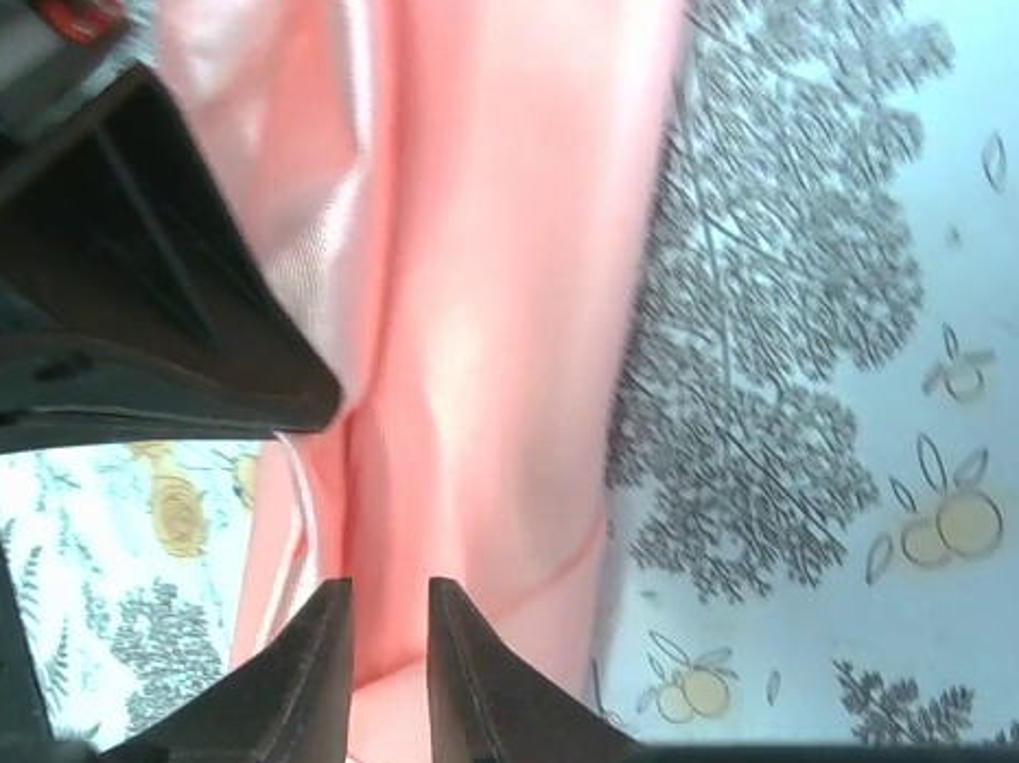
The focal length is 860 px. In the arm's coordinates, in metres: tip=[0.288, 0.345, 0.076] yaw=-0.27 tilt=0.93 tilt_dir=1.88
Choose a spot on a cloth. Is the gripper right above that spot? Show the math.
Cloth: at (427, 130)
Spot straight below the gripper: (533, 548)
Offset right in the image ~ -0.027 m
Offset up in the image ~ 0.092 m
Image right, in the arm's axes = (cos(yaw), sin(yaw)) = (cos(-0.27), sin(-0.27)) = (0.964, -0.267)
Image up, in the arm's axes = (-sin(yaw), cos(yaw)) = (0.267, 0.964)
Move = offset right * image right + offset up * image up = -0.027 * (0.964, -0.267) + 0.092 * (0.267, 0.964) = (-0.001, 0.096) m
Target = tip + move = (0.288, 0.345) + (-0.001, 0.096) = (0.287, 0.441) m
Length of the move = sqrt((-0.001)**2 + 0.096**2) = 0.096 m
Lined up (within 0.02 m)? 0.096 >= 0.02, so no
